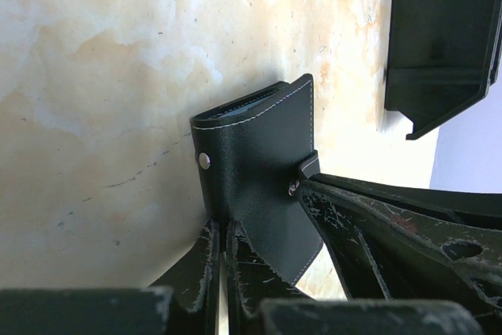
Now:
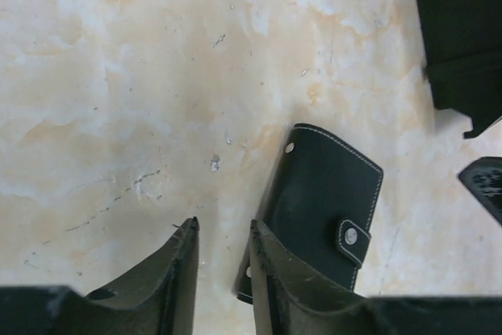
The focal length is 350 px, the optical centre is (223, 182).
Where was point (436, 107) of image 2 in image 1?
[385, 108]
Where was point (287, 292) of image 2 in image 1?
on the gripper
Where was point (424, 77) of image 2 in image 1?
[383, 79]
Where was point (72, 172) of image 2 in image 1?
[126, 110]
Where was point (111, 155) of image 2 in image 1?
[167, 97]
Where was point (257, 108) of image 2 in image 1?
[287, 76]
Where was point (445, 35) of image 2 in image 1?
[409, 45]
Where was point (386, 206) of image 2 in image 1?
hidden
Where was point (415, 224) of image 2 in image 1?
hidden
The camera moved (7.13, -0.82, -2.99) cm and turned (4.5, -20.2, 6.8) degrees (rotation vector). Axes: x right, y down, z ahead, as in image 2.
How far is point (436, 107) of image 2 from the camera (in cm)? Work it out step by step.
Match in image 1: (385, 108)
Lens distortion: small
Without the rotation = (385, 108) rotated by (-4.5, 20.2, -6.8) degrees = (555, 89)
Disparity in x = 555 - 436 = 119 px
Pixels from centre = 555 - 223 = 332 px
Depth = (focal length * move right - pixels from centre * move ahead) / disparity = (350 * 7.13 - 332 * (-2.99)) / 119 = (2495.5 - (-992.68)) / 119 = 3488.18 / 119 = 29.3 cm
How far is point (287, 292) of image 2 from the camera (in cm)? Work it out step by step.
Match in image 1: it moves with the camera, so can't triangulate
Estimated depth ~ 7.7 cm
